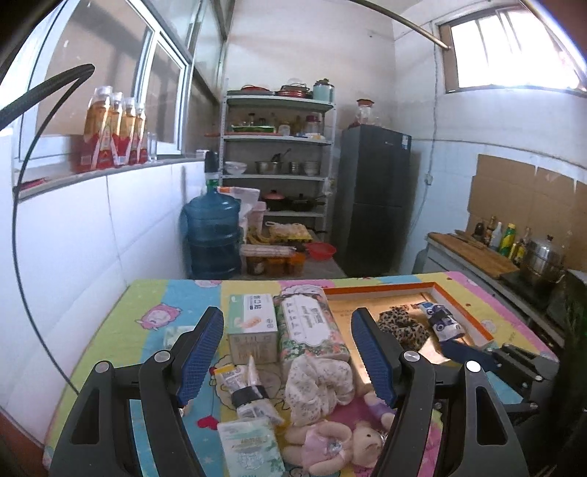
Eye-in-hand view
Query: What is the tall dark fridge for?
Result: It is normally used to keep food and drinks cold.
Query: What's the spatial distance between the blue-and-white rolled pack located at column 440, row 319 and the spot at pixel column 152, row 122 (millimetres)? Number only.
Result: 1141
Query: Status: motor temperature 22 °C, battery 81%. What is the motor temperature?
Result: 22 °C
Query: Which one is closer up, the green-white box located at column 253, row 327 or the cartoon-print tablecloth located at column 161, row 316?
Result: green-white box
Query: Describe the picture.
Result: Black gripper fingers reach over a colourful surface with packs, scrunchies and an orange-rimmed tray, in a white-walled room with kitchen shelves and a dark fridge behind.
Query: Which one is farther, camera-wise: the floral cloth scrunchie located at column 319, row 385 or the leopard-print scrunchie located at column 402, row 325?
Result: leopard-print scrunchie
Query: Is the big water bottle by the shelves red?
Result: No, the big water bottle is blue.
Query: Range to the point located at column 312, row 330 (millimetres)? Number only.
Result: 286
